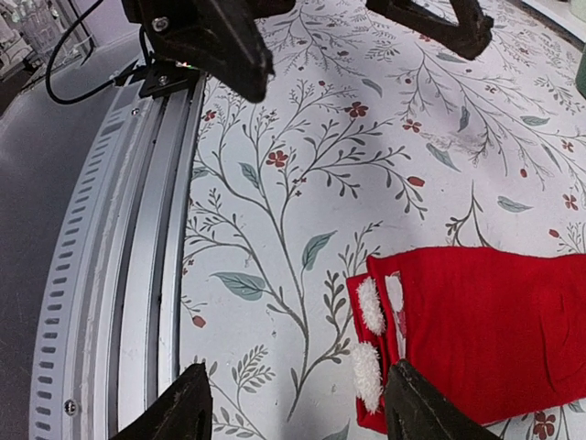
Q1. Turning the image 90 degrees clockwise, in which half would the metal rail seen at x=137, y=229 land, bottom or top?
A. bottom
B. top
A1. B.

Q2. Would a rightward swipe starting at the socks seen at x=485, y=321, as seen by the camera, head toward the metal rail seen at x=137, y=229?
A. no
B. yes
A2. A.

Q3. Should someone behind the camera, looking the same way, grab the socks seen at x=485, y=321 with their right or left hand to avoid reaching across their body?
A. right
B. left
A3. A.

